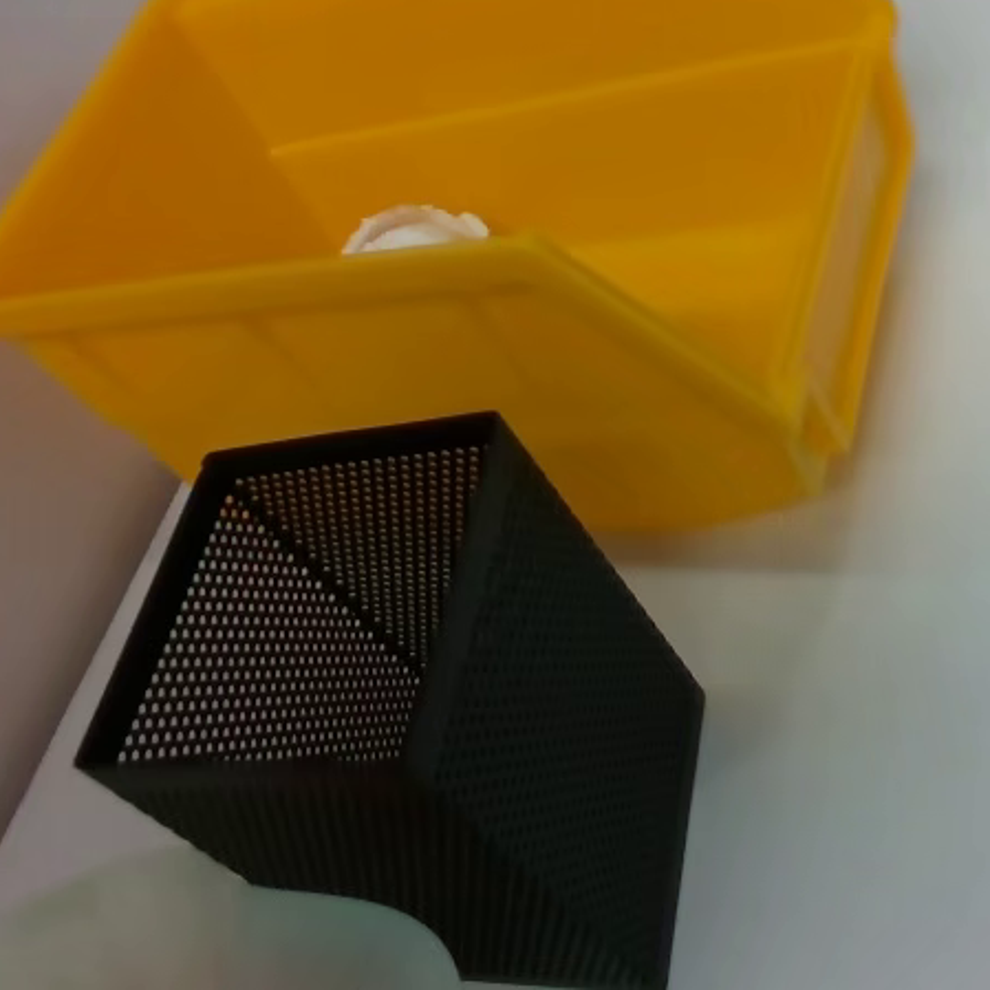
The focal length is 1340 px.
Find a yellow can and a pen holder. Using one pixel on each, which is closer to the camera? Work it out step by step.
Yellow can: at (528, 261), depth ≈ 26.4 cm
Pen holder: at (393, 680), depth ≈ 32.8 cm
Compare the depths: 26.4 < 32.8
Answer: yellow can
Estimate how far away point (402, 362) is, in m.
0.315
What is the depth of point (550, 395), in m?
0.311
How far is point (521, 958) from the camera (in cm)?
27.7
